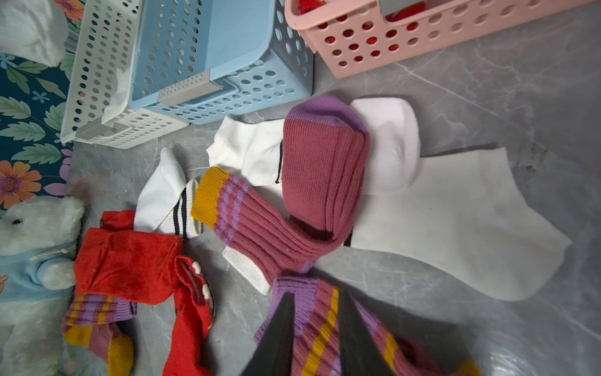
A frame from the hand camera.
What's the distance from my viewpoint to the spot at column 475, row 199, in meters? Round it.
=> From the viewpoint of this photo, the spot at column 475, row 199 is 0.15 m away.
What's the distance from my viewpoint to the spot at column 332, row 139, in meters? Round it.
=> From the viewpoint of this photo, the spot at column 332, row 139 is 0.17 m away.
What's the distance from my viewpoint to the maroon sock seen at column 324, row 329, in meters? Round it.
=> From the viewpoint of this photo, the maroon sock seen at column 324, row 329 is 0.18 m away.
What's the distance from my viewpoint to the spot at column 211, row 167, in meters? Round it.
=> From the viewpoint of this photo, the spot at column 211, row 167 is 0.27 m away.
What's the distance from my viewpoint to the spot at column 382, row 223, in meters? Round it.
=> From the viewpoint of this photo, the spot at column 382, row 223 is 0.18 m away.
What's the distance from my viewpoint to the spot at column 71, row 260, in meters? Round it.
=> From the viewpoint of this photo, the spot at column 71, row 260 is 0.41 m away.
